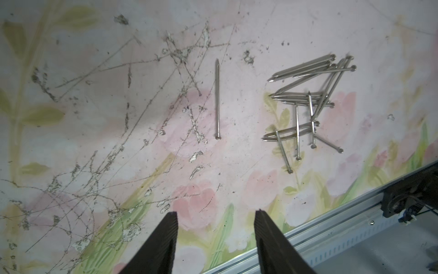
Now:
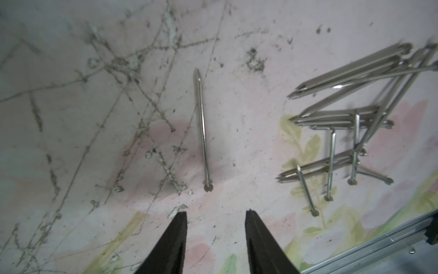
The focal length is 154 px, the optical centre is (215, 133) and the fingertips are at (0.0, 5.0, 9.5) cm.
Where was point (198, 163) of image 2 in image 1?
[213, 119]
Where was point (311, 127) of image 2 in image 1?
[283, 101]
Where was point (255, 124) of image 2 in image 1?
[248, 96]
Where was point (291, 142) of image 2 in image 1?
[271, 112]
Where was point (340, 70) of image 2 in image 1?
[297, 67]
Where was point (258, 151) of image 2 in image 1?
[250, 116]
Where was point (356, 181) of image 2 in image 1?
[316, 146]
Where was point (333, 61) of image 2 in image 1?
[292, 61]
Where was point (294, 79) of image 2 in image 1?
[270, 70]
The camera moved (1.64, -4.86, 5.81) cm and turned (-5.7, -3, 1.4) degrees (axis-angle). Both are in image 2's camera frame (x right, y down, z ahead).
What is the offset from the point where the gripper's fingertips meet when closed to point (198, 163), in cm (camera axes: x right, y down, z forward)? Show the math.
In image 1: (213, 119)
Lens distortion: small
Corrected for the turn = (213, 119) rotated by (5.7, 3, -1.4) degrees = (221, 103)
Parallax in y = 103 - 163 = -60 px
Pixels from centre = 103 - 133 = -30 px
Depth = (focal length · move down - pixels from centre · move ahead) / parallax = (154 · (-4.86) - (-30) · 5.81) / (-60) = (-748.44 - (-174.3)) / (-60) = -574.14 / (-60) = 9.6 cm
Right of the camera ≈ -1.1 cm
Down from the camera ≈ 1.7 cm
From the fingertips = (right, down, depth) - fingertips = (-1.1, 1.7, 9.6) - (0.0, 5.0, 9.5) = (-1.1, -3.3, 0.1) cm
Between the fingers? no
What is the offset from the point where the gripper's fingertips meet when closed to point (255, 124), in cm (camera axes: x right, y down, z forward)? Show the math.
In image 1: (248, 96)
Lens distortion: small
Corrected for the turn = (248, 96) rotated by (5.7, 3, -1.4) degrees = (257, 78)
Parallax in y = 78 - 124 = -46 px
Pixels from centre = 78 - 133 = -55 px
Depth = (focal length · move down - pixels from centre · move ahead) / parallax = (154 · (-4.86) - (-55) · 5.81) / (-46) = (-748.44 - (-319.55)) / (-46) = -428.89 / (-46) = 9.3 cm
Right of the camera = (x - centre x) · depth / focal length = (255 - 215) · 9.3 / 154 = 2.4 cm
Down from the camera = (y - centre y) · depth / focal length = (124 - 133) · 9.3 / 154 = -0.5 cm
From the fingertips = (right, down, depth) - fingertips = (2.4, -0.5, 9.3) - (0.0, 5.0, 9.5) = (2.4, -5.5, -0.2) cm
Between the fingers? no
